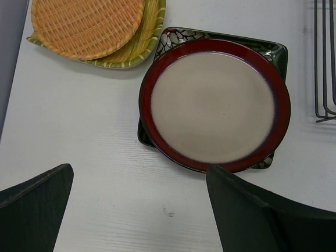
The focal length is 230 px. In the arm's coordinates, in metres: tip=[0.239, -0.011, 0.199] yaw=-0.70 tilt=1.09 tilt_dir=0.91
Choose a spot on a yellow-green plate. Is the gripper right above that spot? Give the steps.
Yellow-green plate: at (154, 26)
Going straight down, the gripper lands at: (153, 181)
Error right in the picture ≈ 0.004 m
Error up in the picture ≈ 0.235 m
Picture right, in the arm's axes = (cos(yaw), sin(yaw)) = (cos(-0.70), sin(-0.70)) = (0.765, -0.644)
Picture up, in the arm's axes = (-sin(yaw), cos(yaw)) = (0.644, 0.765)
Move = error right × picture right + error up × picture up = 0.004 × (0.765, -0.644) + 0.235 × (0.644, 0.765) = (0.154, 0.177) m
New position = tip + move = (0.239, -0.011) + (0.154, 0.177) = (0.393, 0.166) m
Distance to move = √(0.154² + 0.177²) = 0.235 m
Lined up (within 0.02 m)? 0.235 ≥ 0.02, so no
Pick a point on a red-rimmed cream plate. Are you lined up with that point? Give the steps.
Red-rimmed cream plate: at (214, 104)
Going straight down, the gripper lands at: (153, 181)
Error right in the picture ≈ 0.088 m
Error up in the picture ≈ 0.105 m
Picture right, in the arm's axes = (cos(yaw), sin(yaw)) = (cos(-0.70), sin(-0.70)) = (0.765, -0.644)
Picture up, in the arm's axes = (-sin(yaw), cos(yaw)) = (0.644, 0.765)
Move = error right × picture right + error up × picture up = 0.088 × (0.765, -0.644) + 0.105 × (0.644, 0.765) = (0.135, 0.024) m
New position = tip + move = (0.239, -0.011) + (0.135, 0.024) = (0.374, 0.013) m
Distance to move = √(0.135² + 0.024²) = 0.137 m
Lined up (within 0.02 m)? 0.137 ≥ 0.02, so no
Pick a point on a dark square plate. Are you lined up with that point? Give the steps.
Dark square plate: at (276, 52)
Going straight down, the gripper lands at: (153, 181)
Error right in the picture ≈ 0.180 m
Error up in the picture ≈ 0.183 m
Picture right, in the arm's axes = (cos(yaw), sin(yaw)) = (cos(-0.70), sin(-0.70)) = (0.765, -0.644)
Picture up, in the arm's axes = (-sin(yaw), cos(yaw)) = (0.644, 0.765)
Move = error right × picture right + error up × picture up = 0.180 × (0.765, -0.644) + 0.183 × (0.644, 0.765) = (0.256, 0.024) m
New position = tip + move = (0.239, -0.011) + (0.256, 0.024) = (0.495, 0.013) m
Distance to move = √(0.256² + 0.024²) = 0.257 m
Lined up (within 0.02 m)? 0.257 ≥ 0.02, so no
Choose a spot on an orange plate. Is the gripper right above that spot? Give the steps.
Orange plate: at (85, 23)
Going straight down, the gripper lands at: (153, 181)
Error right in the picture ≈ -0.106 m
Error up in the picture ≈ 0.247 m
Picture right, in the arm's axes = (cos(yaw), sin(yaw)) = (cos(-0.70), sin(-0.70)) = (0.765, -0.644)
Picture up, in the arm's axes = (-sin(yaw), cos(yaw)) = (0.644, 0.765)
Move = error right × picture right + error up × picture up = -0.106 × (0.765, -0.644) + 0.247 × (0.644, 0.765) = (0.078, 0.257) m
New position = tip + move = (0.239, -0.011) + (0.078, 0.257) = (0.317, 0.246) m
Distance to move = √(0.078² + 0.257²) = 0.269 m
Lined up (within 0.02 m)? 0.269 ≥ 0.02, so no
